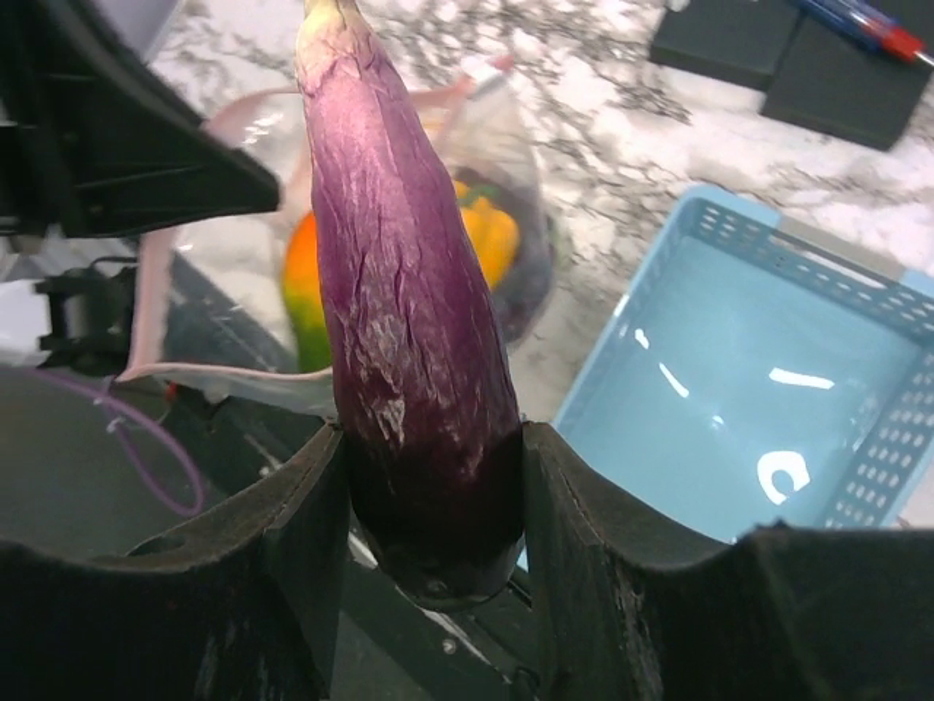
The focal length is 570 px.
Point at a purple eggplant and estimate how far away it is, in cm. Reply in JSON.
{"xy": [423, 386], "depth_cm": 12.2}
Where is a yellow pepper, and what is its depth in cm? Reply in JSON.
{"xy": [491, 227], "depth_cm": 31.6}
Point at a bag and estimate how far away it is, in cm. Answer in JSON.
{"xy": [219, 281], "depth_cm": 60.3}
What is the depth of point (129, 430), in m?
0.619
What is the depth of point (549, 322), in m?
0.500
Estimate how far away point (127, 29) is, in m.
0.659
